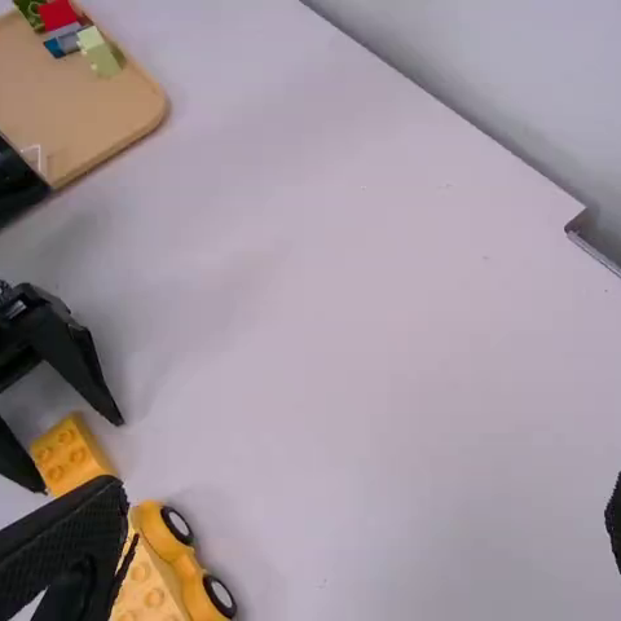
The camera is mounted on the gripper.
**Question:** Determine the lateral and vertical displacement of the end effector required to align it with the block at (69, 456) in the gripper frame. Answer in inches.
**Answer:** The gripper should go 7.4 in to the left and 5.7 in down.

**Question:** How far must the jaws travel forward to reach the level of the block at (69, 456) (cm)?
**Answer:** 17.5 cm more.

